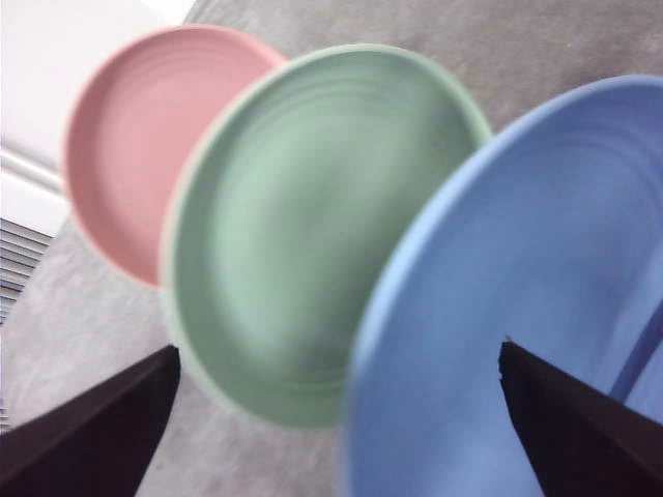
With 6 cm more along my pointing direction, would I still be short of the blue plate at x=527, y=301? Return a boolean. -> False
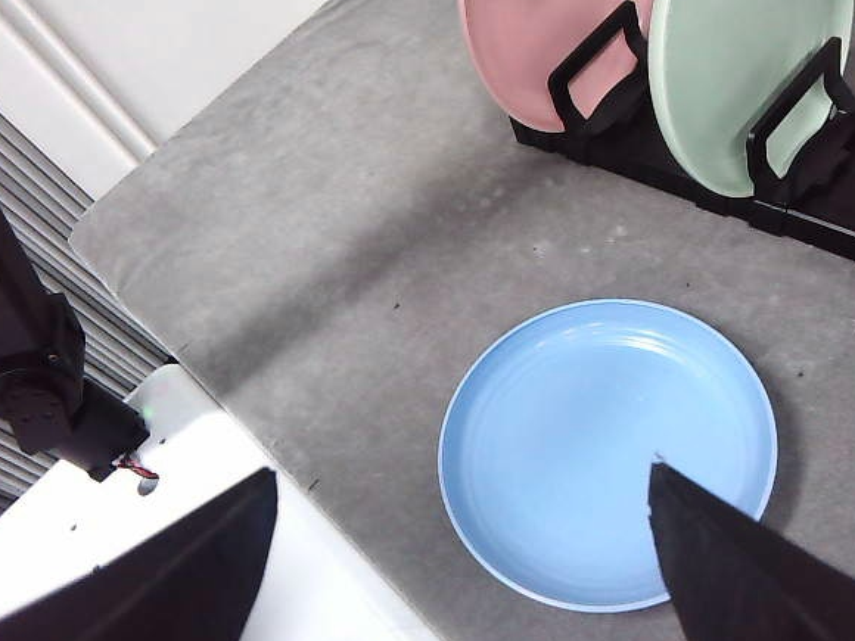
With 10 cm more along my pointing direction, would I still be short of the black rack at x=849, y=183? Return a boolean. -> True
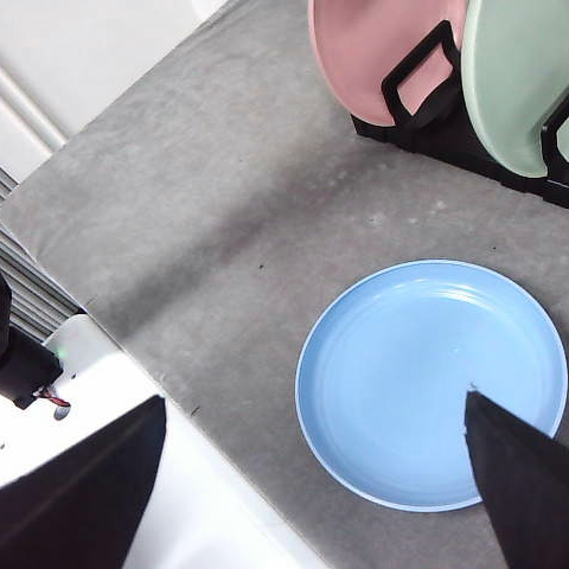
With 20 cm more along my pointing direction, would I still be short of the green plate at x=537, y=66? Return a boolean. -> True
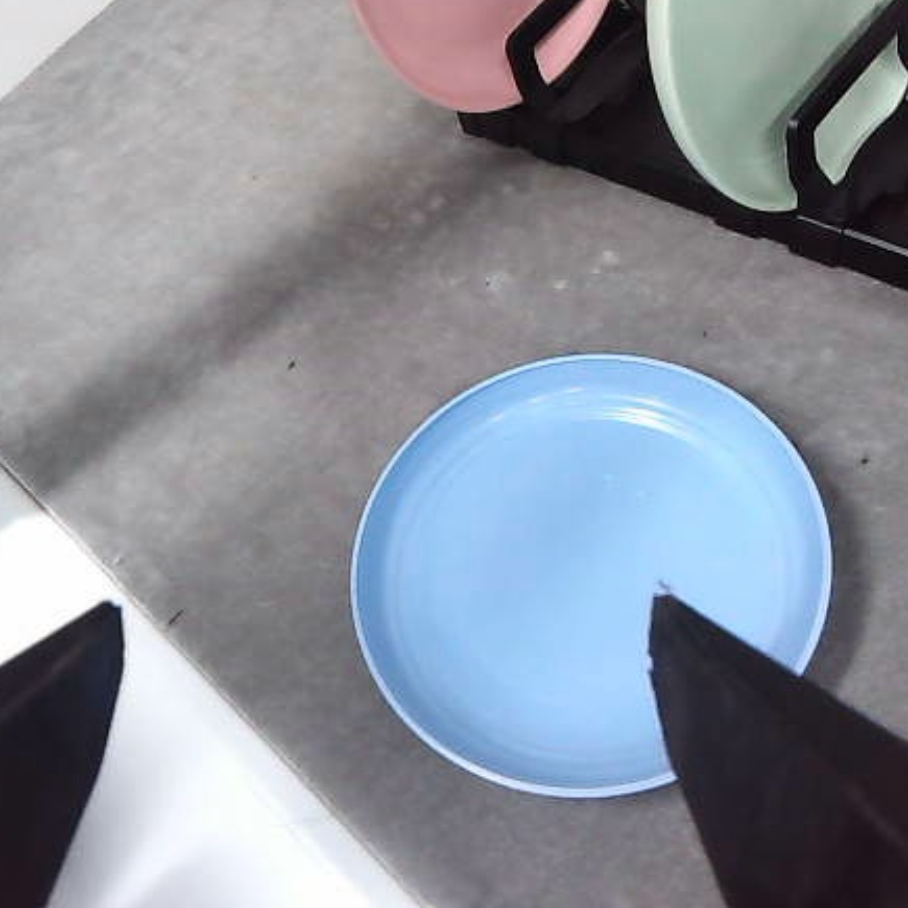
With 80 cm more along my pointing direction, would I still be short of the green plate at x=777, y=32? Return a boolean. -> False
